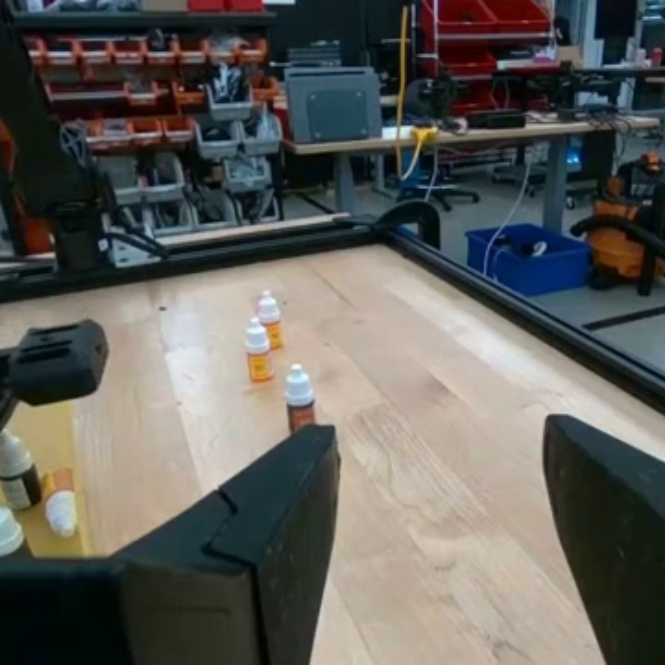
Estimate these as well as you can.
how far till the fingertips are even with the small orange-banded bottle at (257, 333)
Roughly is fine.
34 centimeters
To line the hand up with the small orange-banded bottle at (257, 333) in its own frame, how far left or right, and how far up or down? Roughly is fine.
left by 11 centimeters and down by 11 centimeters
